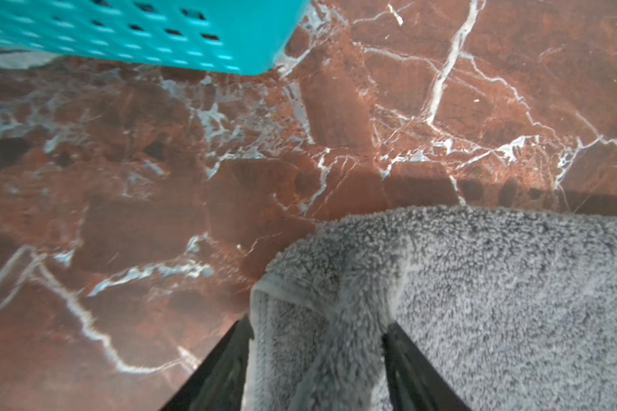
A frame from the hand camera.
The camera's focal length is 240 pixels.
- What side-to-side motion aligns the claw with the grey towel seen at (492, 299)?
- right 3.4 in
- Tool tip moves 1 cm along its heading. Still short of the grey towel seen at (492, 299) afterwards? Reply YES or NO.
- YES
